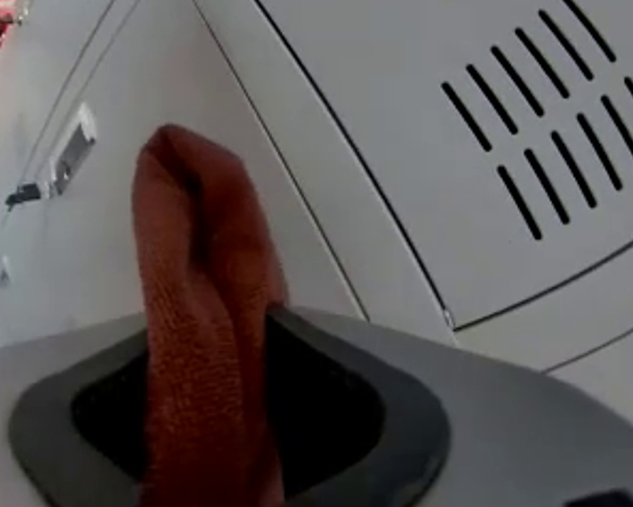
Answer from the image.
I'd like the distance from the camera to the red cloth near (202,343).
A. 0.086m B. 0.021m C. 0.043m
A.

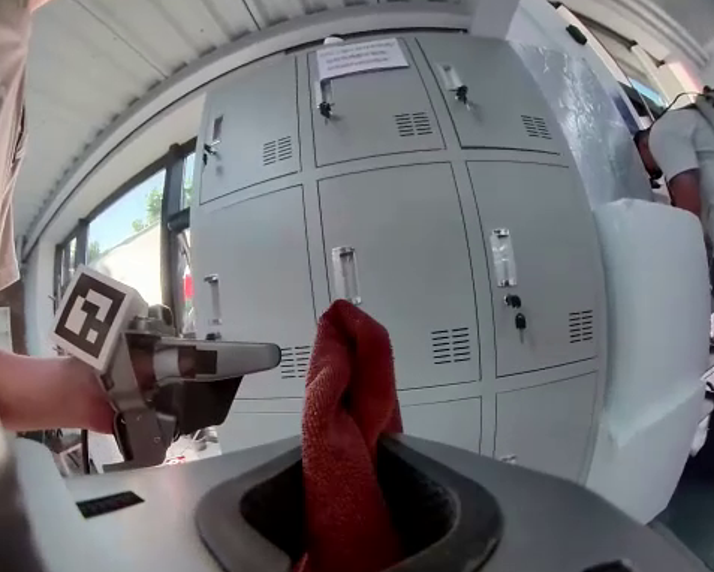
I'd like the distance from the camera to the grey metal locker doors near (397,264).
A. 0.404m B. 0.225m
A.

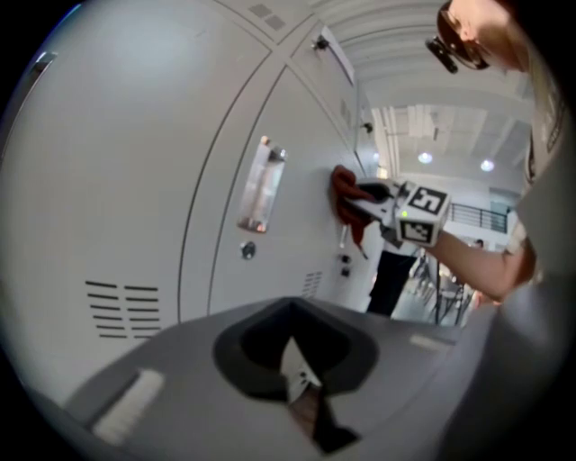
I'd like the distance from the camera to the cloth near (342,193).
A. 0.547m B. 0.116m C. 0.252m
C.

